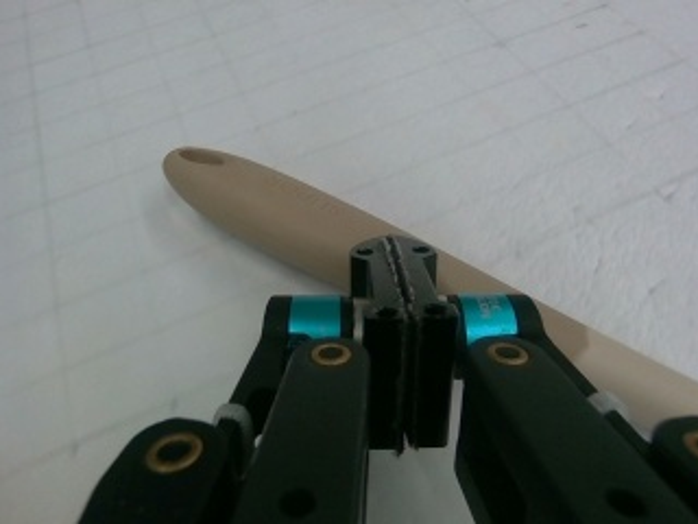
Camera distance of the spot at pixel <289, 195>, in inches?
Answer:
Around 5 in
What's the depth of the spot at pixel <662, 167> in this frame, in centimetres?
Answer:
Around 14 cm
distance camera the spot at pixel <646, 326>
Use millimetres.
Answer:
Around 114 mm
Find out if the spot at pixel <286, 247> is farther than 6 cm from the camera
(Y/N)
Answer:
Y
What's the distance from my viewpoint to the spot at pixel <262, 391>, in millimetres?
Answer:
Around 72 mm
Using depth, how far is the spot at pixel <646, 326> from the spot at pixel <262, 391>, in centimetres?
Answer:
Around 9 cm
